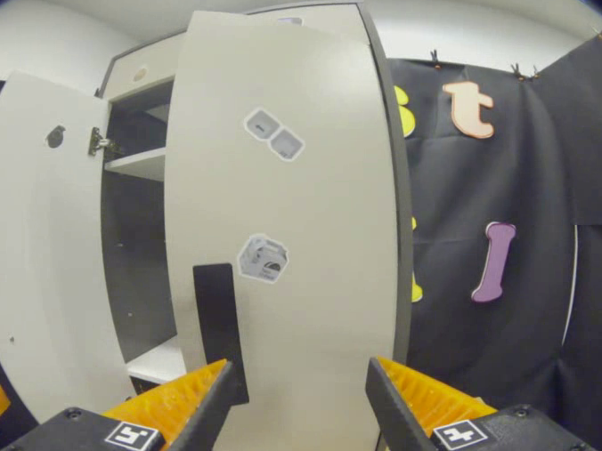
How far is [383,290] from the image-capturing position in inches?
11.45

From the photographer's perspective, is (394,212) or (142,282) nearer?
(394,212)

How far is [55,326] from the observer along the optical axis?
0.256 metres

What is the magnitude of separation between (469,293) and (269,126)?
75.8 centimetres

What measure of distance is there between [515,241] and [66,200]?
3.468ft

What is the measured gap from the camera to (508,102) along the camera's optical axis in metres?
0.680

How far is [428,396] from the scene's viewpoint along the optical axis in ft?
0.293

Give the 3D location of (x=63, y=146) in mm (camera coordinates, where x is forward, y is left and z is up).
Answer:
(290, 339, 144)

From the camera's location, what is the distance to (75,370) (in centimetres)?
26.4

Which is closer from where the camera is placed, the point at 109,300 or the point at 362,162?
the point at 362,162

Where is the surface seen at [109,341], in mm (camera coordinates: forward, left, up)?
(360, 320, -210)

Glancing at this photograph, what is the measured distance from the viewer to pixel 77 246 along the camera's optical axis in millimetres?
327

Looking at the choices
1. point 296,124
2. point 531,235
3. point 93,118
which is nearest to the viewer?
point 296,124

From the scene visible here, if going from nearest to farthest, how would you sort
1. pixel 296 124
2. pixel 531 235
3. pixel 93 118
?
pixel 296 124, pixel 93 118, pixel 531 235

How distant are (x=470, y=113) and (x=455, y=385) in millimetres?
1000

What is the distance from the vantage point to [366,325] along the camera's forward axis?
0.946 ft

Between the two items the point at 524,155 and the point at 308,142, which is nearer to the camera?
the point at 308,142

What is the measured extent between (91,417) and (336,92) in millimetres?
354

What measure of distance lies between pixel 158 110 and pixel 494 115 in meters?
0.935

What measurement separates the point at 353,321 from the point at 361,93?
0.288 m

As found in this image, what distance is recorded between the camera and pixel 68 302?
0.290m

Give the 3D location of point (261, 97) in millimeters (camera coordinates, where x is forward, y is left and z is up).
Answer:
(276, 41, 157)

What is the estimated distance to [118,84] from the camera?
371mm
